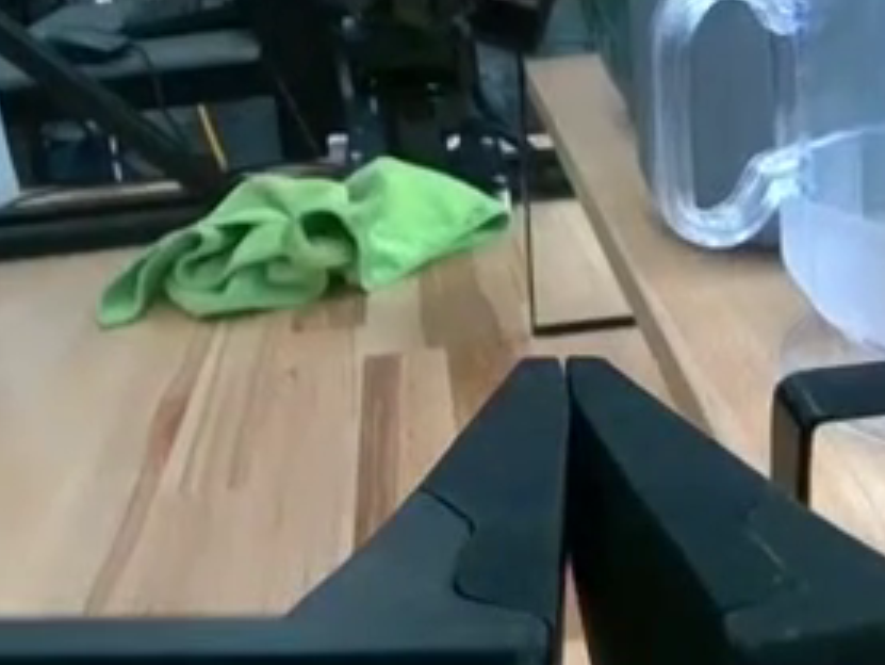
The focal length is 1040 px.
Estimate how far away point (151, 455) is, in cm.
50.0
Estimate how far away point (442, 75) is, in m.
0.746
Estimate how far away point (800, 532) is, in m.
0.068
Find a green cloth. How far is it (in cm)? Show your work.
Location: (301, 234)
Opposite edges: (136, 262), (503, 207)
Size in the image = √((503 - 136)² + (262 - 207)²) = 371 px
Real size ≈ 25.5 cm
Distance from the camera = focal length · real size / size in the image = 1040 · 25.5 / 371 = 71.5 cm
